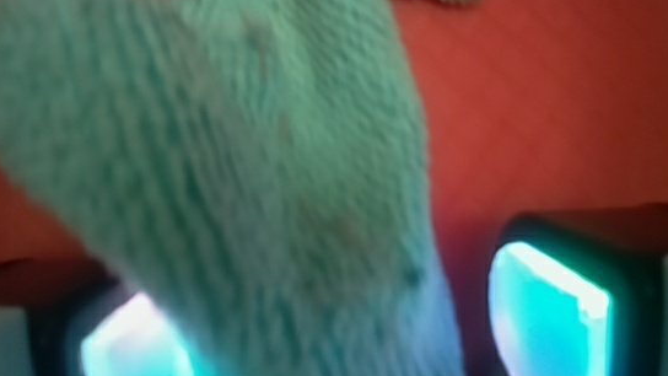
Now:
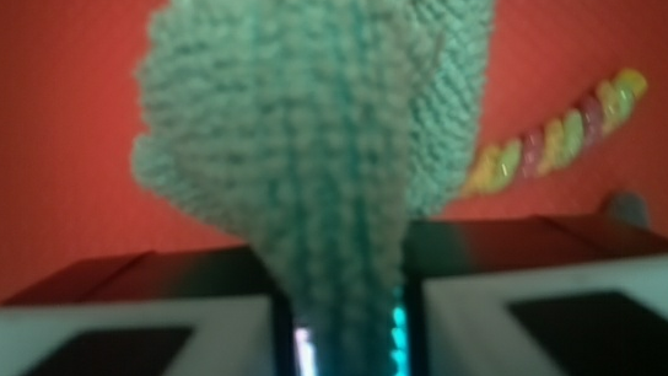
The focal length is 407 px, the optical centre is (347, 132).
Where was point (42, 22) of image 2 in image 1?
out of view
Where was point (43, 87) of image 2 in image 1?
out of view
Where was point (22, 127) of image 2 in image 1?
out of view
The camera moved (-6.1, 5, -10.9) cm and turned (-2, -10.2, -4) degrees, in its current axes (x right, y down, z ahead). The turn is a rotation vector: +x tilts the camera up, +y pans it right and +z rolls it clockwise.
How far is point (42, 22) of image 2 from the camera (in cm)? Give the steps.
Match in image 1: out of view, so can't triangulate
Estimated depth ≈ 17.5 cm
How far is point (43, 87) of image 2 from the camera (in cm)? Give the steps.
Match in image 1: out of view, so can't triangulate
Estimated depth ≈ 17.3 cm
